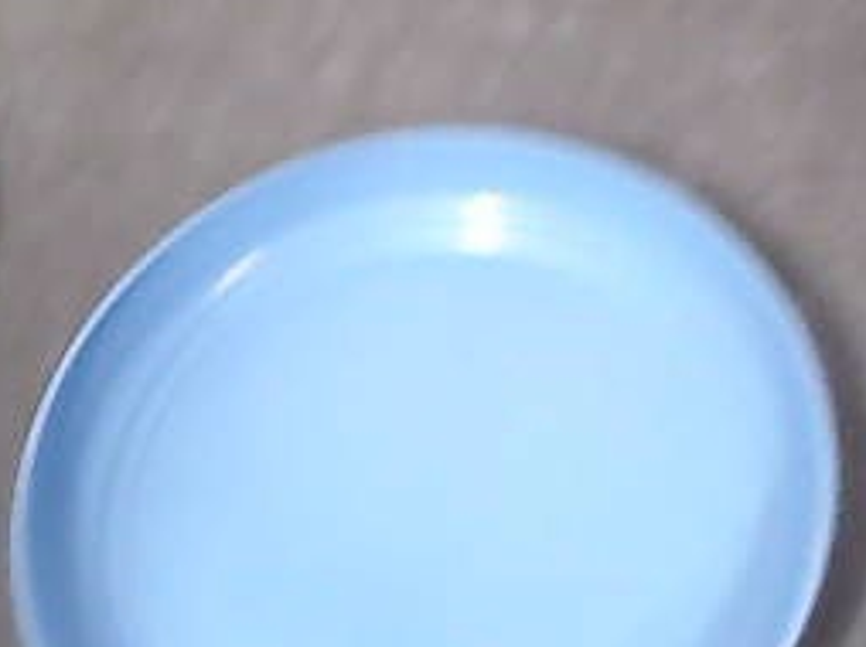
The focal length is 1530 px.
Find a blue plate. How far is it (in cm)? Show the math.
Location: (441, 447)
Edges: (14, 578), (833, 434)
Span in pixels = sqrt((833 - 14)^2 + (578 - 434)^2) = 832 px
Physical span: about 19.9 cm
Depth = focal length * physical span / span in pixels = 1530 * 19.9 / 832 = 36.6 cm
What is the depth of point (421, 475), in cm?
38.9
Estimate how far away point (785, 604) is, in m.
0.338
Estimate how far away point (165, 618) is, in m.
0.385
